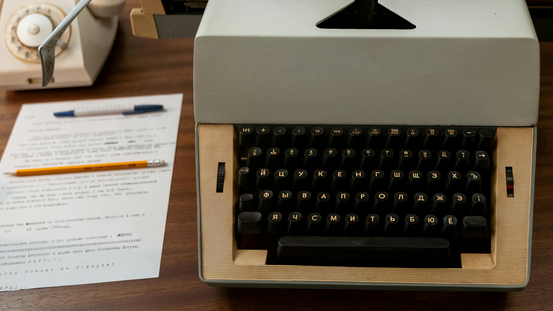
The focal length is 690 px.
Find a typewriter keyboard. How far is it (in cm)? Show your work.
Pixel: (365, 193)
Endpoints: (240, 193), (489, 195)
Size in the image = sqrt((489 - 240)**2 + (195 - 193)**2) = 249 px
Actual size ~ 24.3 cm
Distance from the camera = focal length * actual size / size in the image = 690 * 24.3 / 249 = 67.3 cm
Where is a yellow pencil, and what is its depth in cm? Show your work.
Pixel: (92, 168)
Endpoints: (5, 173), (165, 163)
Size in the image = sqrt((165 - 5)**2 + (173 - 163)**2) = 160 px
Actual size ~ 18.4 cm
Distance from the camera = focal length * actual size / size in the image = 690 * 18.4 / 160 = 79.3 cm
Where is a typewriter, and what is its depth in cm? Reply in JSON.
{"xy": [376, 88], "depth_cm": 68.7}
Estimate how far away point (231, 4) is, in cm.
70.7
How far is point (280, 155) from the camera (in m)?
0.689
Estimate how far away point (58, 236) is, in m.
0.731
